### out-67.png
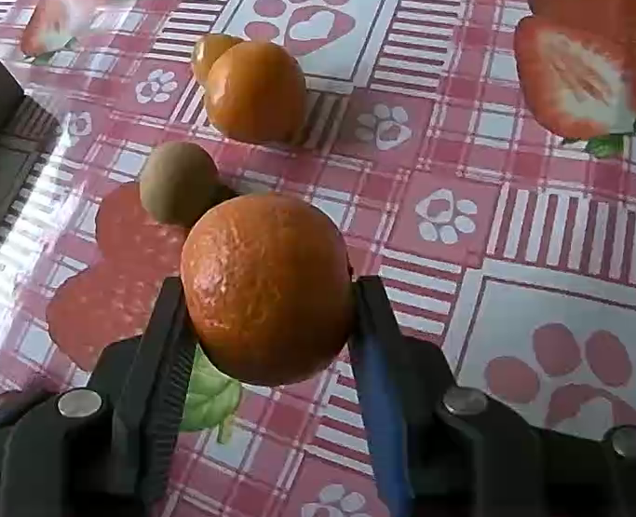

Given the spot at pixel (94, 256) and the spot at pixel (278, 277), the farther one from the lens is the spot at pixel (94, 256).
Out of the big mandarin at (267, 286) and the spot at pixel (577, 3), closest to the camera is the big mandarin at (267, 286).
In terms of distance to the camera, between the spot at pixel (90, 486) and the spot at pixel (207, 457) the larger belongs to the spot at pixel (207, 457).
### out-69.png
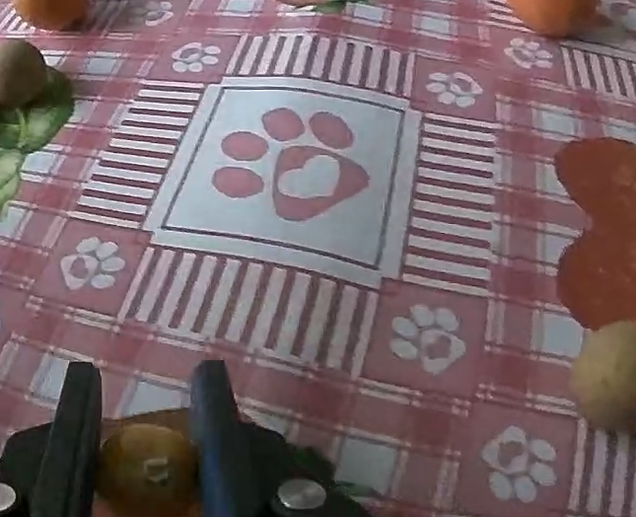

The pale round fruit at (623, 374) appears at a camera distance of 13 centimeters.
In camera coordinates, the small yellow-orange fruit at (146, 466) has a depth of 10 centimeters.
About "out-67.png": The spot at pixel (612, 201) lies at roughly 16 centimeters from the camera.
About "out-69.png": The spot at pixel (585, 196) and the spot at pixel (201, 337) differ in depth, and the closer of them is the spot at pixel (201, 337).
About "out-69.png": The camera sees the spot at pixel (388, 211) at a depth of 17 centimeters.
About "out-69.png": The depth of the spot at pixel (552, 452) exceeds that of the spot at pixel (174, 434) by 3 centimeters.
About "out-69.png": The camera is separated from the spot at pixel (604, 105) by 20 centimeters.
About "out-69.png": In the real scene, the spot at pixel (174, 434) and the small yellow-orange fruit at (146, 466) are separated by 1 centimeter, point to point.
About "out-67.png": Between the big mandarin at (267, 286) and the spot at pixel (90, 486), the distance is 5 centimeters.
